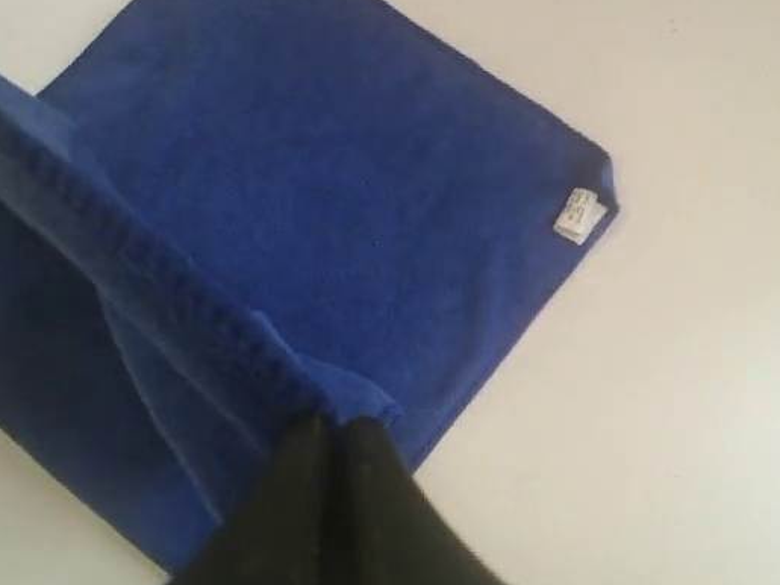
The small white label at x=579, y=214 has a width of 1.9 centimeters.
